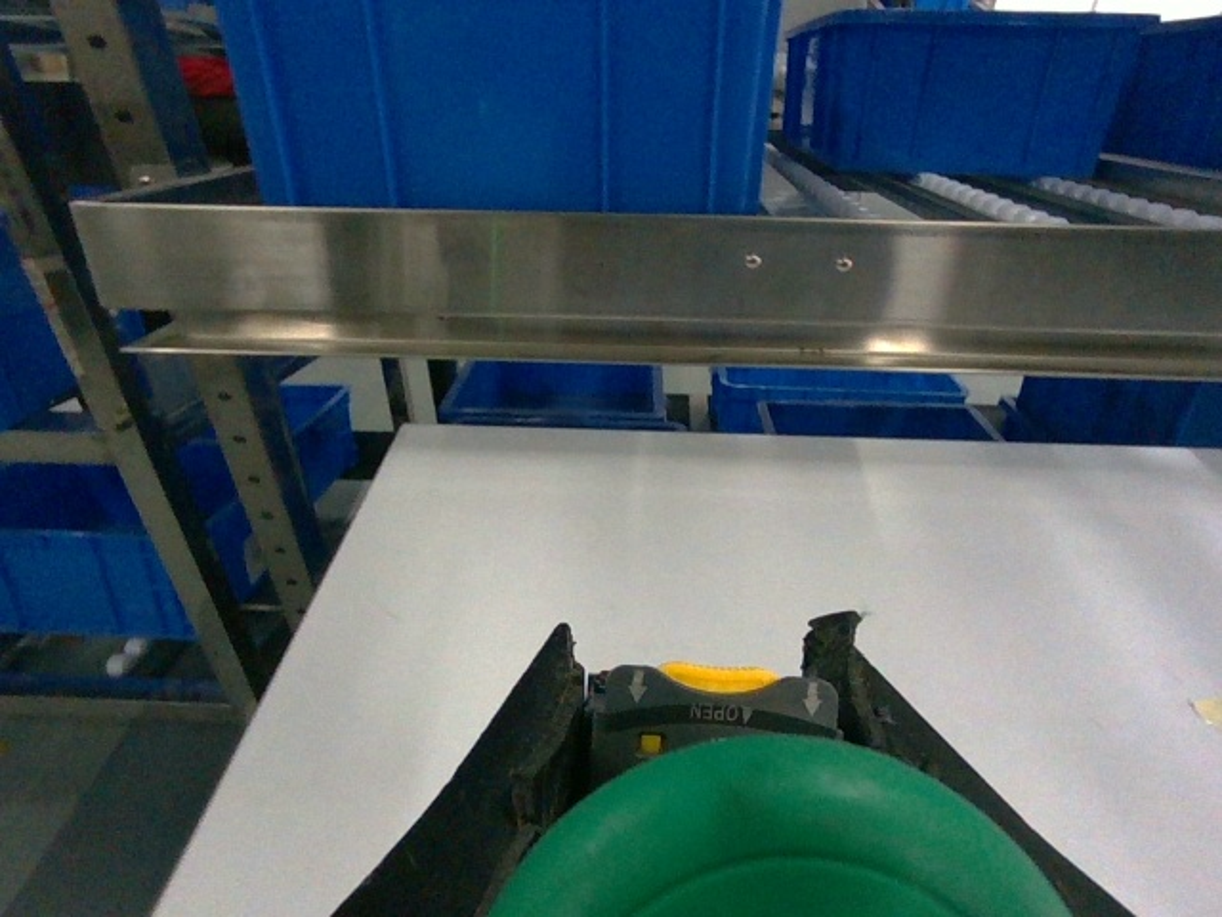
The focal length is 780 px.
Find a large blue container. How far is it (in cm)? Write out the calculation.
Pixel: (422, 104)
Edges: (243, 106), (768, 106)
Size in pixels = 768 - 243 = 525 px
Real size: about 31.7 cm
Depth = focal length * real size / size in pixels = 780 * 31.7 / 525 = 47.1 cm
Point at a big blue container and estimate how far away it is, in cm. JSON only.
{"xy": [1169, 119], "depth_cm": 90.0}
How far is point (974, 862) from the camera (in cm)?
6.2
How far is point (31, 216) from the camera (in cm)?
59.8
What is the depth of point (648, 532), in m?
0.51
